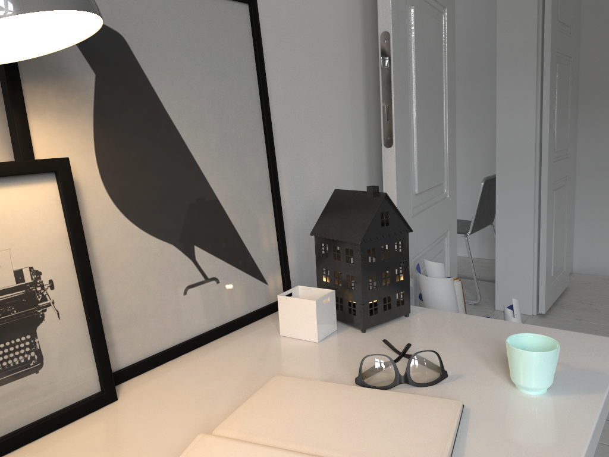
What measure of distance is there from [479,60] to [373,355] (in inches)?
159

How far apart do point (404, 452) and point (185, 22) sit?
733mm

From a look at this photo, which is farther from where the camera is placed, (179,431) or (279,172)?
(279,172)

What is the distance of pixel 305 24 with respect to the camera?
4.02 ft

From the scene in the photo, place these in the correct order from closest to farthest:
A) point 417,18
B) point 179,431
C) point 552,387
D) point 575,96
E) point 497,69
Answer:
1. point 179,431
2. point 552,387
3. point 417,18
4. point 497,69
5. point 575,96

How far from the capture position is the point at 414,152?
1.44 metres

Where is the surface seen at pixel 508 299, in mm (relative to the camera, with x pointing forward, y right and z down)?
(3161, 1224, 437)

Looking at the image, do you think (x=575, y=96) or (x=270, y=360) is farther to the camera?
(x=575, y=96)

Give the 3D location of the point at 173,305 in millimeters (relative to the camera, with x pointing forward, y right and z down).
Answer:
(860, -214, 129)

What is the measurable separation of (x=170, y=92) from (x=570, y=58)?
120 inches

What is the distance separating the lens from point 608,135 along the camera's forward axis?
3.69 metres

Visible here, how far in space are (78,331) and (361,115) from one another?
98 cm

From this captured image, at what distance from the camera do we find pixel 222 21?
95 cm

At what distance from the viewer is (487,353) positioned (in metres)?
0.81

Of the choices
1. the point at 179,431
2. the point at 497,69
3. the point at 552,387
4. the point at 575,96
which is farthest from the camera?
the point at 575,96

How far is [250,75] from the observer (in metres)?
1.01

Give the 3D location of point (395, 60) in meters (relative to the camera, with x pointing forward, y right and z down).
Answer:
(1.25, 0.22, -0.39)

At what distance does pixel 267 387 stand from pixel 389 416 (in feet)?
0.57

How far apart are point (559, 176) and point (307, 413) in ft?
9.77

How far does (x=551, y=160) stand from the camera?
2938 millimetres

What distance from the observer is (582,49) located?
3691 mm

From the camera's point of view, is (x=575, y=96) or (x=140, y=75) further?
(x=575, y=96)

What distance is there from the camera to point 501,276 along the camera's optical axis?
3.17 meters
